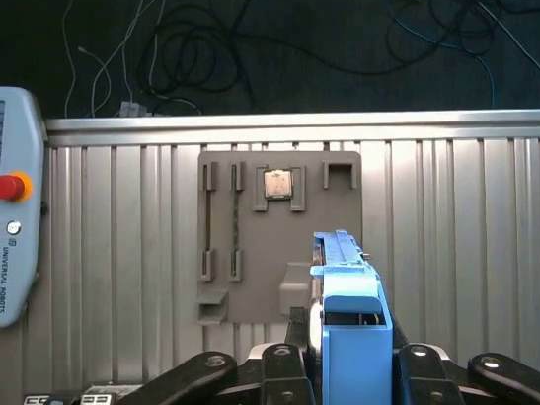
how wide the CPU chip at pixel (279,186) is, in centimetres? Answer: The span of the CPU chip at pixel (279,186) from edge to edge is 3.3 centimetres.
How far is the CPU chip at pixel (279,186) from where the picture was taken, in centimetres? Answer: In camera coordinates, the CPU chip at pixel (279,186) has a depth of 48.4 centimetres.
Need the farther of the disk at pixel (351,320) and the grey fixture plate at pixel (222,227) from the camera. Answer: Between the grey fixture plate at pixel (222,227) and the disk at pixel (351,320), the one that lies farther from the camera is the grey fixture plate.
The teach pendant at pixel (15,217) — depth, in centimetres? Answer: From where the picture was taken, the teach pendant at pixel (15,217) is about 47.3 centimetres away.
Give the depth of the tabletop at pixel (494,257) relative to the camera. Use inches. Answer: Along the camera's viewing axis, the tabletop at pixel (494,257) is 19.5 inches out.
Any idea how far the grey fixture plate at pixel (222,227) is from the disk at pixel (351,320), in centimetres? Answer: The straight-line distance between the grey fixture plate at pixel (222,227) and the disk at pixel (351,320) is 39.6 centimetres.
